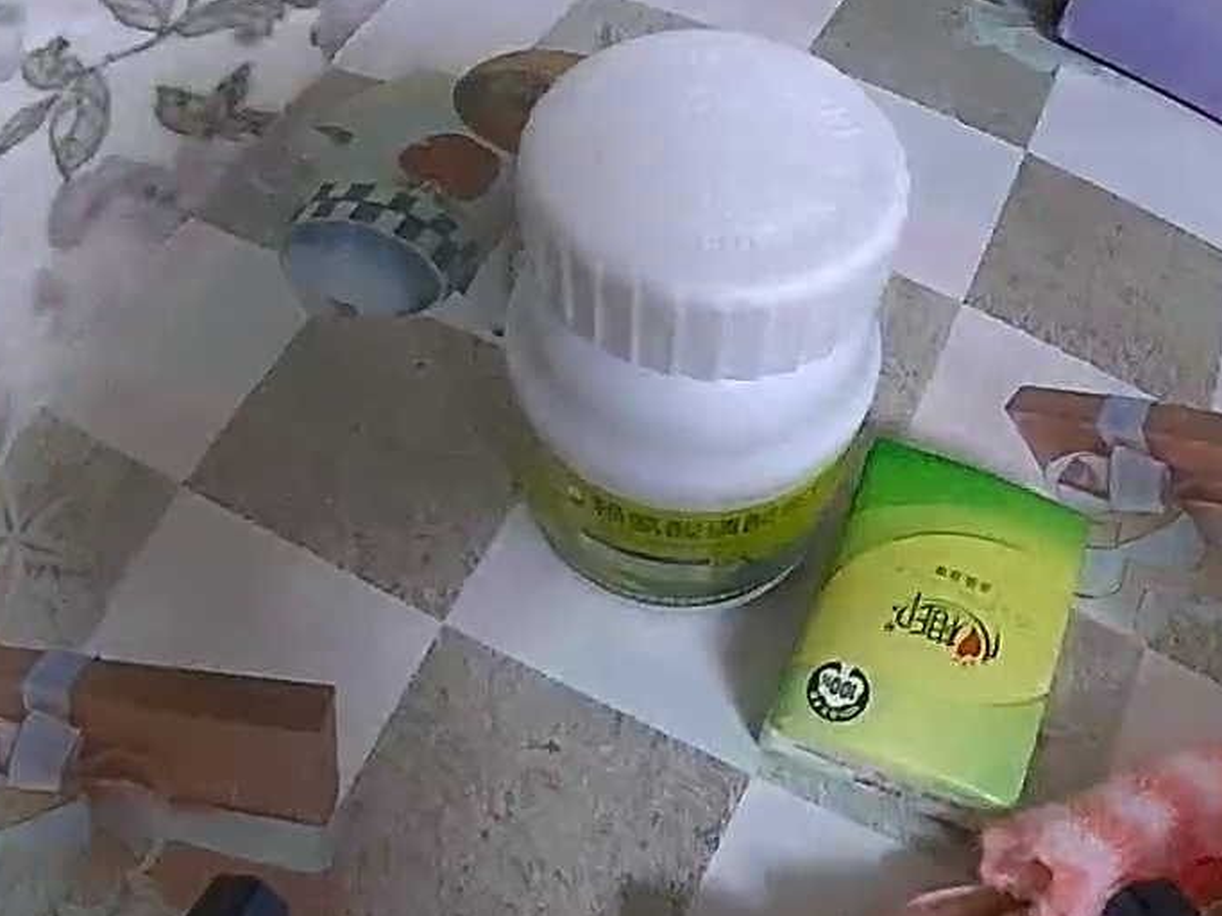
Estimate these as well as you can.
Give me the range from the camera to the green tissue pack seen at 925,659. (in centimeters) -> 19.4 cm
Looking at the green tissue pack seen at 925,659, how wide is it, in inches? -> 1.8 in
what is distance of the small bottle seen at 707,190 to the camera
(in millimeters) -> 130 mm
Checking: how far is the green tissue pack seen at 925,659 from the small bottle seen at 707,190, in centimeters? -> 9.8 cm
